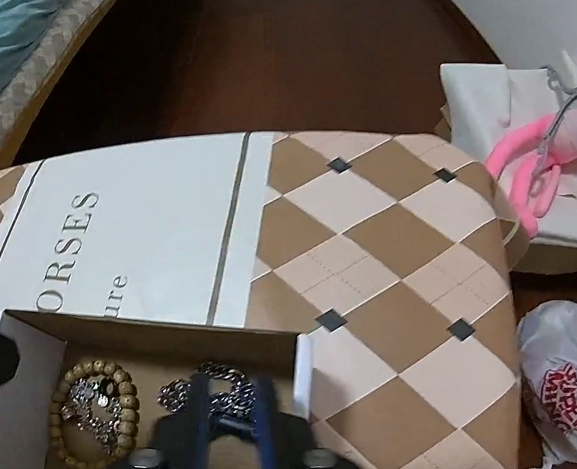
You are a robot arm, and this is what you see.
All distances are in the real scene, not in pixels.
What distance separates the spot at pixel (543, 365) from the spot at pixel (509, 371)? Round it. roughly 42 centimetres
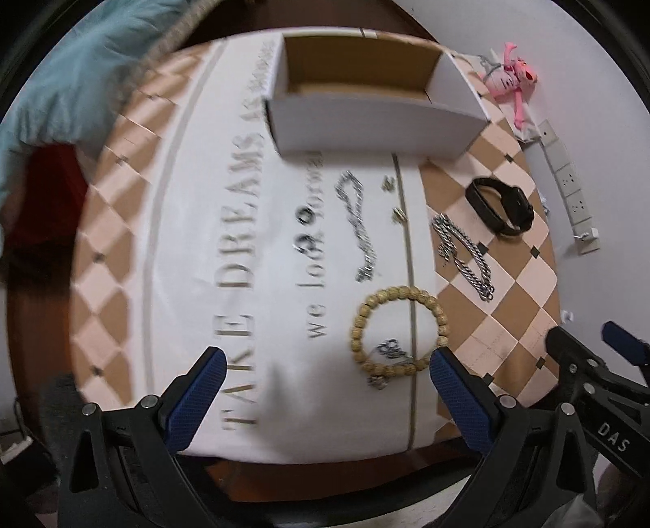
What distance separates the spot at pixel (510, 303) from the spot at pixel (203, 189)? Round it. roughly 31 centimetres
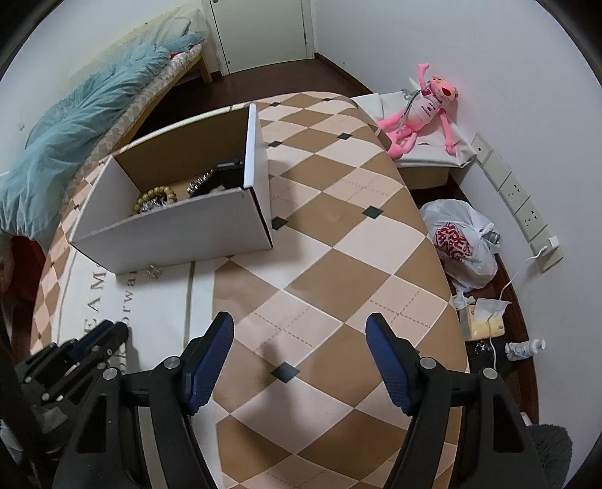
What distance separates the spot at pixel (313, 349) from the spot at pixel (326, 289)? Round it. roughly 4 centimetres
